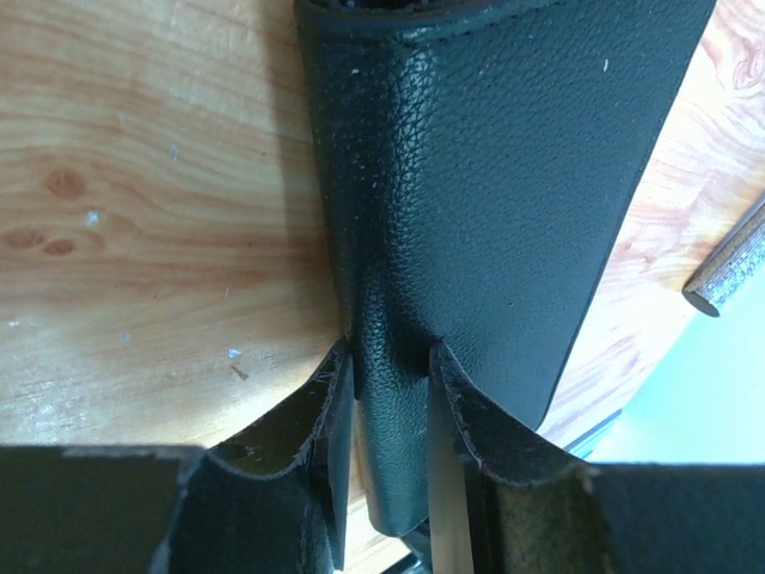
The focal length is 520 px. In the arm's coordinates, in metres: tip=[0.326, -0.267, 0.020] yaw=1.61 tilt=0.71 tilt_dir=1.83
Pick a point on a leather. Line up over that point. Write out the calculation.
Leather: at (489, 104)
Where the gripper would land: (390, 352)
Error right in the picture ≈ 0.022 m
Error up in the picture ≈ 0.069 m
Picture right, in the arm's axes = (cos(yaw), sin(yaw)) = (cos(1.61), sin(1.61)) = (-0.039, 0.999)
Picture up, in the arm's axes = (-sin(yaw), cos(yaw)) = (-0.999, -0.039)
Move = error right × picture right + error up × picture up = 0.022 × (-0.039, 0.999) + 0.069 × (-0.999, -0.039) = (-0.070, 0.019) m
New position = tip + move = (0.326, -0.267) + (-0.070, 0.019) = (0.256, -0.248) m
Length of the move = √((-0.070)² + 0.019²) = 0.073 m
Lined up already (within 0.02 m)? 0.073 ≥ 0.02, so no
